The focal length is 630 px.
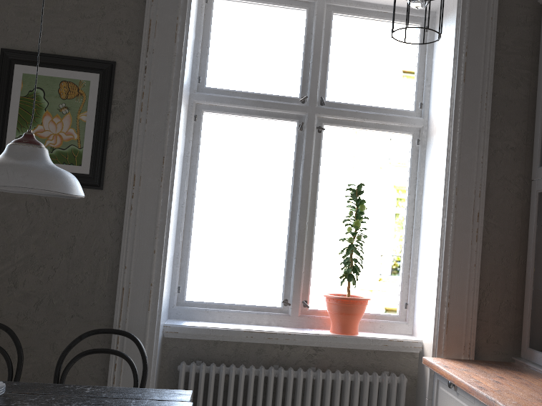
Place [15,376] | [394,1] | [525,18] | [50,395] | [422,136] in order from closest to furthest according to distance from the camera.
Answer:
[394,1] < [50,395] < [15,376] < [525,18] < [422,136]

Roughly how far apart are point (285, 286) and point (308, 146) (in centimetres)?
79

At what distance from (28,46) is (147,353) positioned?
1.55 meters

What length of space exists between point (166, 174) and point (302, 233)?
85 cm

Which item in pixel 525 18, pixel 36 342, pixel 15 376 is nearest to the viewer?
pixel 15 376

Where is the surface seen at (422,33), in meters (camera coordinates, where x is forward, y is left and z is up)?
(3.63, -0.88, 0.98)

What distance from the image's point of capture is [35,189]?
78.0 inches

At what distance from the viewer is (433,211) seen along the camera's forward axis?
3.32m

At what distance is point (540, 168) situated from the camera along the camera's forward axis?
3067 millimetres

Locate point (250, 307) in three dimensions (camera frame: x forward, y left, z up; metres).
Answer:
(3.48, 0.11, -0.57)

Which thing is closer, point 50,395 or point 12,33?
point 50,395

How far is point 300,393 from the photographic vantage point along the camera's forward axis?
3.19 metres

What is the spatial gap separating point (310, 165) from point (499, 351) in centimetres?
140

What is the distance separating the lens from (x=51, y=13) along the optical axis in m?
3.11

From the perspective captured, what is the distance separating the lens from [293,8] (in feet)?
11.8

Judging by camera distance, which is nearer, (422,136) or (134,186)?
(134,186)

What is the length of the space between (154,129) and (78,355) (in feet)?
3.55

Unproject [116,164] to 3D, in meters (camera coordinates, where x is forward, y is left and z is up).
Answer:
(3.09, 0.73, 0.18)

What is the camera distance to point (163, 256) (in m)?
3.07

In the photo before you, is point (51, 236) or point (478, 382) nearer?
point (478, 382)

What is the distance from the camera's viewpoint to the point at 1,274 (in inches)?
119

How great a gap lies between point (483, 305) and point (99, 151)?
6.70ft

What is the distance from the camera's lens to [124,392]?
2509 mm
